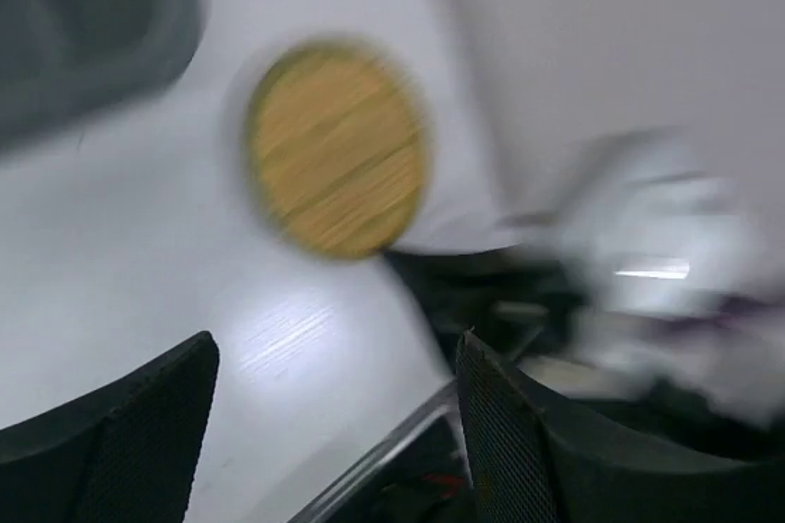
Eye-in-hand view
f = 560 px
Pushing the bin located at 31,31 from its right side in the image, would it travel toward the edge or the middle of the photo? the edge
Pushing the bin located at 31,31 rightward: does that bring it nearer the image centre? yes
